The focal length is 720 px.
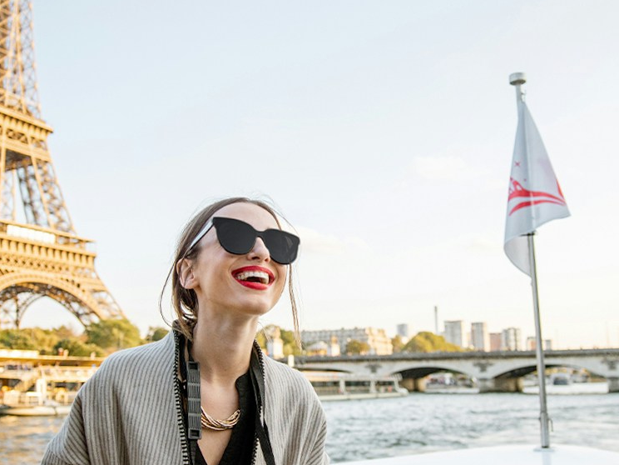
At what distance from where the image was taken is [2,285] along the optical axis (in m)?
33.6

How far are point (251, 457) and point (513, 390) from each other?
184ft

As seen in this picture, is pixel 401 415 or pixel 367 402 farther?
pixel 367 402

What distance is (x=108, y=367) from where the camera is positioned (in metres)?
1.14

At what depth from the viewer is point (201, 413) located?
3.73 ft

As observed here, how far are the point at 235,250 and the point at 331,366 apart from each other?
152 feet

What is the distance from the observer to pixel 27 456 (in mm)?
19586

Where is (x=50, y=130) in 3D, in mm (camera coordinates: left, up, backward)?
(14642, 5721, -40590)

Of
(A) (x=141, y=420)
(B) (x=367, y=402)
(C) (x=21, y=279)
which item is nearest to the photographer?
(A) (x=141, y=420)

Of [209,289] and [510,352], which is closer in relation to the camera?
[209,289]

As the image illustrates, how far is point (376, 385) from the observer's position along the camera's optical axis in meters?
57.9

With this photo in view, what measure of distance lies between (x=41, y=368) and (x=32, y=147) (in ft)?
45.0

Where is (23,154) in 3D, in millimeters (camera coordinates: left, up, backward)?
(15537, 4196, -39038)

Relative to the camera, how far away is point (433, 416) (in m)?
33.7

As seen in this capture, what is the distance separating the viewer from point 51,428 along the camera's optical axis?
2684 centimetres

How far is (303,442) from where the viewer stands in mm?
1253

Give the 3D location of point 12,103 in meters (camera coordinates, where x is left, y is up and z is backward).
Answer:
(16.75, 7.20, -40.44)

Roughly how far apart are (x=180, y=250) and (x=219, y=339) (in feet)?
0.68

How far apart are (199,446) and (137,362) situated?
0.17m

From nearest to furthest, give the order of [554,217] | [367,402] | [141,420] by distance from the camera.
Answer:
1. [141,420]
2. [554,217]
3. [367,402]

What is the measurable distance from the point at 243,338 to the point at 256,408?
122 mm

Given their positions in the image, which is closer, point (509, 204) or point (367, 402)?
point (509, 204)

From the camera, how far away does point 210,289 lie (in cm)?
115
